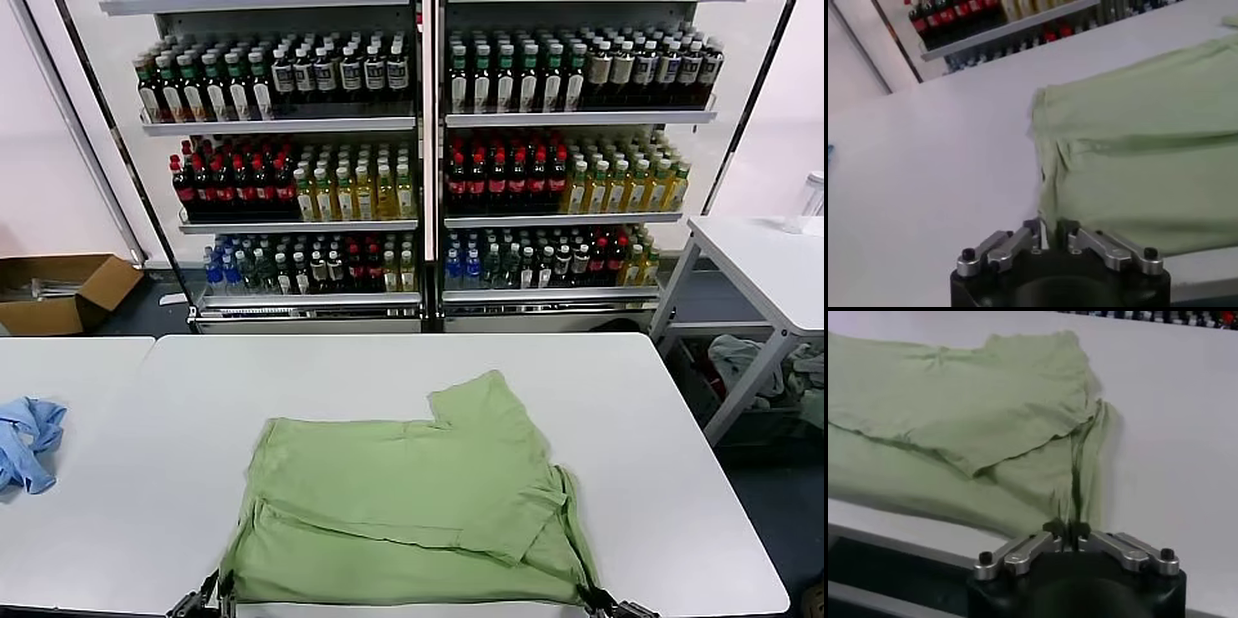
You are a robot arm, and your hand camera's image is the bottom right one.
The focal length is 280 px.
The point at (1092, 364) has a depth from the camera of 46 cm.
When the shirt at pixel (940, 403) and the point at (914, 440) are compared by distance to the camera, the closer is the point at (914, 440).
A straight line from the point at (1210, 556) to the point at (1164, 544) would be 4 cm long.
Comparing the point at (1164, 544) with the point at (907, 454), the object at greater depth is the point at (907, 454).
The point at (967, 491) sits 28 cm from the camera.
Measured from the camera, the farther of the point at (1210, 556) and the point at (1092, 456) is the point at (1092, 456).
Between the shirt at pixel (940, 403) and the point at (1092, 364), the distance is 25 cm.
